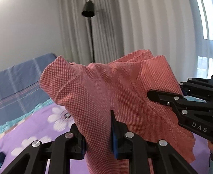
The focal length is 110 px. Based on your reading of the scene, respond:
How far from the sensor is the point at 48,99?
3.047 feet

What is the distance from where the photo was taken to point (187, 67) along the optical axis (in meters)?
0.732

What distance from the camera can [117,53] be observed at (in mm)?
1040

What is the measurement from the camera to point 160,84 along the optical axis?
0.454ft

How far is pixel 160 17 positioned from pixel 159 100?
938 millimetres

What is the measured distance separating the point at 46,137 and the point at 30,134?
0.111 meters

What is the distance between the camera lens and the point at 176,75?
0.820 metres

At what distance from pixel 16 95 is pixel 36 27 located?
892 mm

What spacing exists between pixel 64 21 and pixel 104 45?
0.776 m

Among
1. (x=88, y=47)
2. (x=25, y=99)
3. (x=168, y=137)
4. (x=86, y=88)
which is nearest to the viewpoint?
(x=86, y=88)

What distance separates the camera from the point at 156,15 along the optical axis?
73.9 centimetres

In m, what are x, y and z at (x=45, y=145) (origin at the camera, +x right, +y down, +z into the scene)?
(-0.045, 0.044, 0.065)

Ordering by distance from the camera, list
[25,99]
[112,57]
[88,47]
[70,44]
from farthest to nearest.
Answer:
[70,44] → [88,47] → [112,57] → [25,99]

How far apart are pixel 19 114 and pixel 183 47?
4.780 ft

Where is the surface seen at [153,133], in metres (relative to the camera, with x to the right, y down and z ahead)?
(0.063, 0.061, 0.129)

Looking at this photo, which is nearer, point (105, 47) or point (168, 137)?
point (168, 137)

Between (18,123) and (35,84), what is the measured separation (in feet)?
1.387

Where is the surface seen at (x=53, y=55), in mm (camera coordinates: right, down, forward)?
(-609, -370, 1152)

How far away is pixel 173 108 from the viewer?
0.110m

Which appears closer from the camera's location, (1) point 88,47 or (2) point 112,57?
(2) point 112,57

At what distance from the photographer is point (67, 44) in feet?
4.643

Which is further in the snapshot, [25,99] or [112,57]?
[112,57]

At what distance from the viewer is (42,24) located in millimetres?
1112
